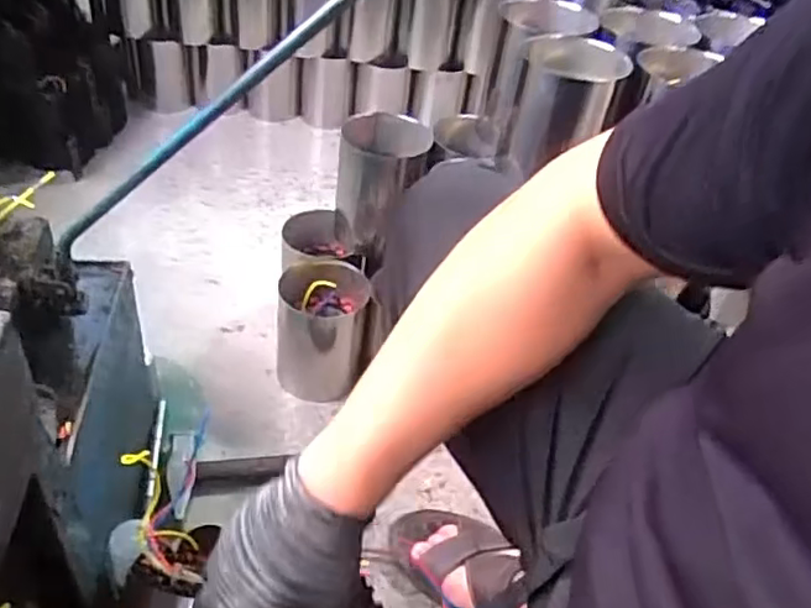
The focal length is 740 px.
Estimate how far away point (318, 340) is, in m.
0.971
